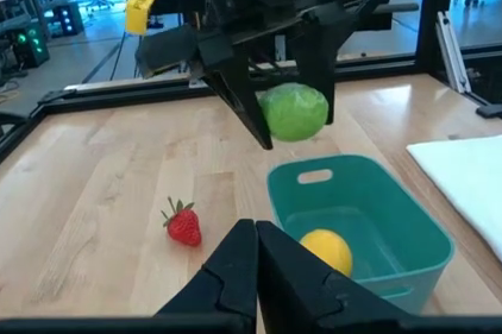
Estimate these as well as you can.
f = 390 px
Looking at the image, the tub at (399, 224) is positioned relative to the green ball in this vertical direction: down.
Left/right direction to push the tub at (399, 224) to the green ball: left.
